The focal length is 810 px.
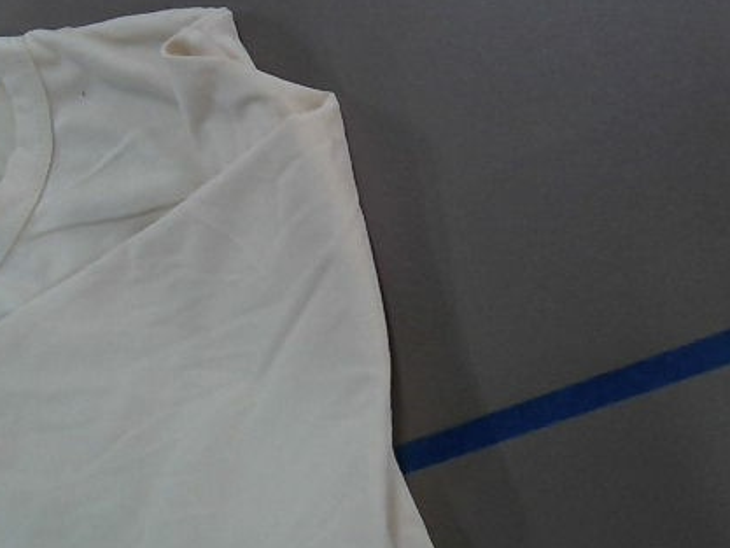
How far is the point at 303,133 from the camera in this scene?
26.7 cm

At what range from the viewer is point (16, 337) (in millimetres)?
321

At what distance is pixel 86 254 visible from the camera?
1.039 ft

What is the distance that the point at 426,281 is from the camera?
280 mm

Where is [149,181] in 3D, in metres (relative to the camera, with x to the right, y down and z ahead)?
(-0.082, -0.036, 0.308)

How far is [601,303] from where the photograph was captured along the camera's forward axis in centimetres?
26.4

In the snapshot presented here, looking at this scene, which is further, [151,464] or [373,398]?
[151,464]

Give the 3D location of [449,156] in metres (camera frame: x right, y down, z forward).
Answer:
(0.029, -0.041, 0.278)

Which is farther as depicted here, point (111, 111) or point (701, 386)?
point (111, 111)

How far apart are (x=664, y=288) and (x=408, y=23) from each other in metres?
0.12

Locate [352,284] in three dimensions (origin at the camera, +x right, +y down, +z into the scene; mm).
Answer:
(-4, 3, 268)

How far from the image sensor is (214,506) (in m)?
0.29

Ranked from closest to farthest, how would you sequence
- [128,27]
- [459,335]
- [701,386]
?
[701,386], [459,335], [128,27]

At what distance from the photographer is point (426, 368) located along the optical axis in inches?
11.05

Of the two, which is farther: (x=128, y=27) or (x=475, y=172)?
(x=128, y=27)

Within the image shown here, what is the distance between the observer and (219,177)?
11.12 inches

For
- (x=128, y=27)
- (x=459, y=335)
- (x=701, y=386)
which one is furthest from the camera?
(x=128, y=27)

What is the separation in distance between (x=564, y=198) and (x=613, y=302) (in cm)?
3.7

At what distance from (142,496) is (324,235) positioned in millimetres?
117

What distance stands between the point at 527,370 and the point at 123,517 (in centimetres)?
15.4

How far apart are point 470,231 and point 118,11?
0.541 feet

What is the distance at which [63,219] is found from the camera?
0.32 m

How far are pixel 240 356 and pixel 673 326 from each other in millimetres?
146
